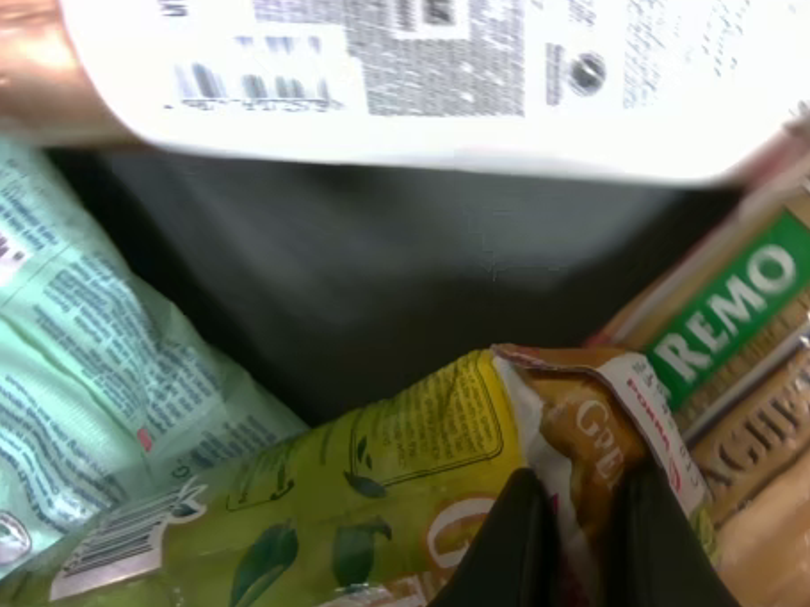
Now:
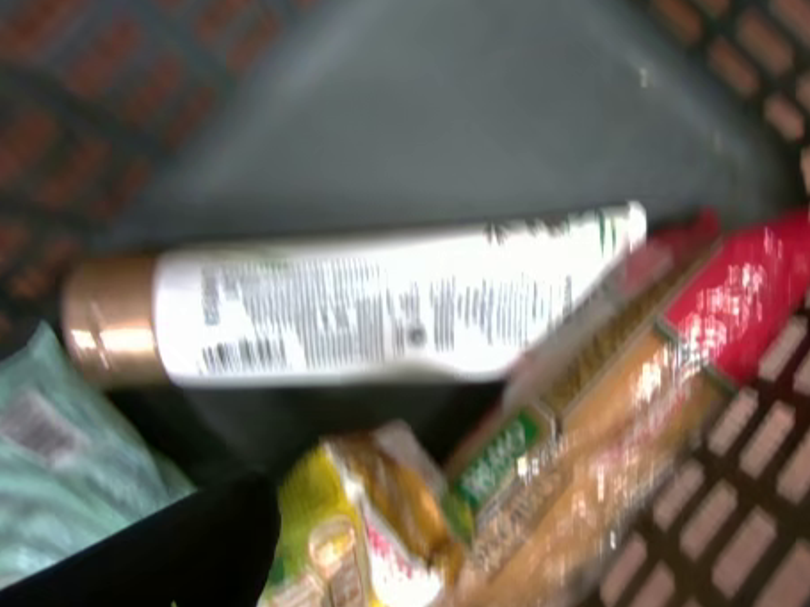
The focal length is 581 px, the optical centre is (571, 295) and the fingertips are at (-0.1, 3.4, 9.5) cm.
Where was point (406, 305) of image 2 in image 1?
out of view
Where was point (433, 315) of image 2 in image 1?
[623, 23]
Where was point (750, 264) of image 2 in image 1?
out of view
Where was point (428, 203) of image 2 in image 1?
out of view
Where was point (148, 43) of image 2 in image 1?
out of view
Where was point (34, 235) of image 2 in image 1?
out of view
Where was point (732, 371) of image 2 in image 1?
out of view
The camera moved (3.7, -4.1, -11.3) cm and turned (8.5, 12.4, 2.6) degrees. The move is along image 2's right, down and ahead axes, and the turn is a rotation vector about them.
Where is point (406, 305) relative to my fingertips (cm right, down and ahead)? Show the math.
In image 1: out of view, so can't triangulate
Estimated depth ~ 22.0 cm
Right of the camera = (x - centre x) * depth / focal length = (406 - 571) * 22.0 / 581 = -6.2 cm
Down from the camera = (y - centre y) * depth / focal length = (305 - 295) * 22.0 / 581 = 0.4 cm
Offset = (right, down, depth) - fingertips = (-6.2, 0.4, 22.0) - (-0.1, 3.4, 9.5) = (-6.1, -3.0, 12.5) cm
Is that point where the fingertips would close? no
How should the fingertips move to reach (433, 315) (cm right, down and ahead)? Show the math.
In image 1: (623, 23)
Lens distortion: small
With the camera's turn undone = (623, 23) rotated by (-8.5, -12.4, -2.6) degrees = (487, 122)
Disparity in y = 122 - 315 = -193 px
Pixels from centre = 122 - 295 = -173 px
Depth = (focal length * move down - pixels from centre * move ahead) / disparity = (581 * (-4.1) - (-173) * (-11.3)) / (-193) = (-2382.1 - 1954.9) / (-193) = -4337 / (-193) = 22.5 cm
Right of the camera = (x - centre x) * depth / focal length = (433 - 571) * 22.5 / 581 = -5.3 cm
Down from the camera = (y - centre y) * depth / focal length = (315 - 295) * 22.5 / 581 = 0.8 cm
Offset = (right, down, depth) - fingertips = (-5.3, 0.8, 22.5) - (-0.1, 3.4, 9.5) = (-5.2, -2.6, 13.0) cm
Is that point where the fingertips would close? no
